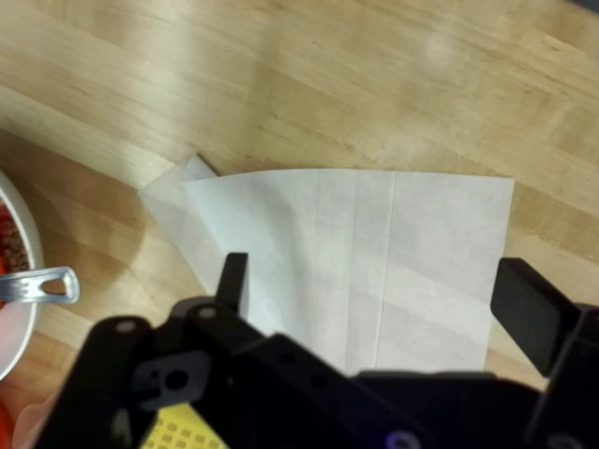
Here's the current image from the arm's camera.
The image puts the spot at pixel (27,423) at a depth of 0.346 m.
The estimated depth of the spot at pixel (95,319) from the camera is 0.331 m.
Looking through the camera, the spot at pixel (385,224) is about 0.296 m away.
